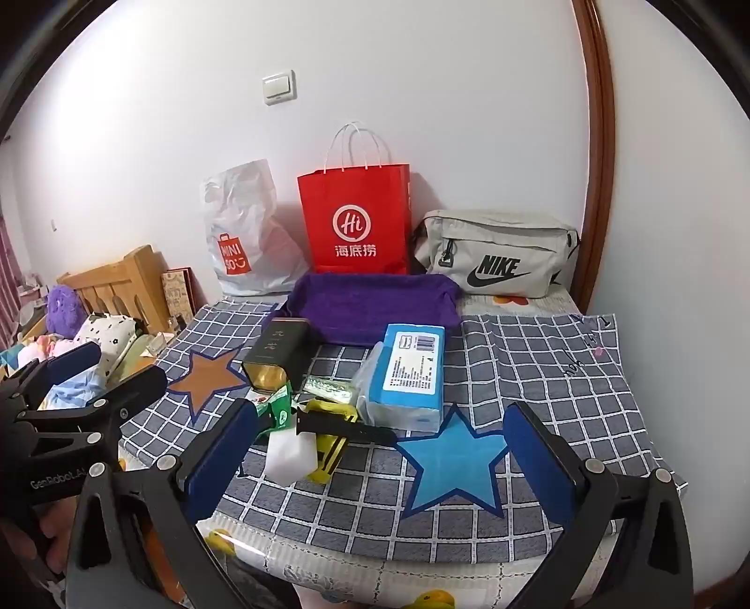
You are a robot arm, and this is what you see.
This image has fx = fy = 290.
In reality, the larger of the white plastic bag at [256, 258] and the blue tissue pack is the white plastic bag.
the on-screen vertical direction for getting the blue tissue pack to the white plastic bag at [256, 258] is up
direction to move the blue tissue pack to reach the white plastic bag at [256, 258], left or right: left
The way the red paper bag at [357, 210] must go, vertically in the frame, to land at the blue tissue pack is down.
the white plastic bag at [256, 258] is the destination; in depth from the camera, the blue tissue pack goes farther
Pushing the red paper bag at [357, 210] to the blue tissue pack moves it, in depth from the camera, closer
